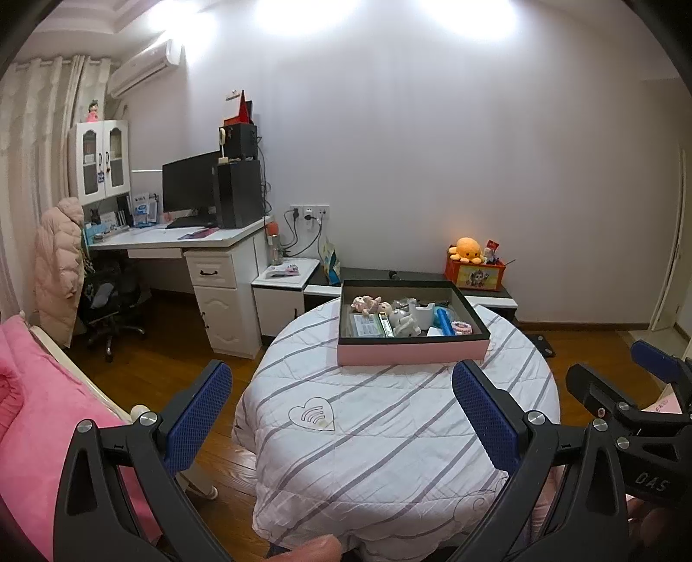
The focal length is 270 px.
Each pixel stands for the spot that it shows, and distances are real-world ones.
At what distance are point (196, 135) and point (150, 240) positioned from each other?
82.3 cm

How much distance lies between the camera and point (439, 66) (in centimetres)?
107.6

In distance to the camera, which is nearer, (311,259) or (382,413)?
(382,413)

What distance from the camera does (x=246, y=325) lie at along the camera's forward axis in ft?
4.561

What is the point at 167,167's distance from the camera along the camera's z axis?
4.681ft

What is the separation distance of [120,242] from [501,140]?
2.500m

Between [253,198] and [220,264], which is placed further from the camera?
[253,198]

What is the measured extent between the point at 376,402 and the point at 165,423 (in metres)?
0.355

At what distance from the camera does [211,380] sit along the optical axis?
0.089 m

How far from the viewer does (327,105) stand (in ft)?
4.258

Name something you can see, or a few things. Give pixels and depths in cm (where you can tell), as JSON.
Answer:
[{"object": "office chair", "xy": [109, 302]}, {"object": "pink bracelet", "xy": [462, 327]}, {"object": "white desk", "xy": [181, 243], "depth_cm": 120.4}, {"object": "round table", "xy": [389, 428], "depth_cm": 32.6}, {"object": "shallow pink-sided box", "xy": [413, 352], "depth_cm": 43.6}]

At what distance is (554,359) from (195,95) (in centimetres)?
308.2

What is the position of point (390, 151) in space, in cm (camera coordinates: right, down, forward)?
(28.6, -75.2, 135.9)

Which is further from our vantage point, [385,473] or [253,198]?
[253,198]

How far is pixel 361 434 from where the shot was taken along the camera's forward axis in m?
0.320

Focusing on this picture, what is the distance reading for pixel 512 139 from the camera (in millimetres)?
1171

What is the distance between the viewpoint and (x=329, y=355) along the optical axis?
474 millimetres

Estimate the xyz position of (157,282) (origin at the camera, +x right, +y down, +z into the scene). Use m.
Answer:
(-1.731, -0.028, 2.114)
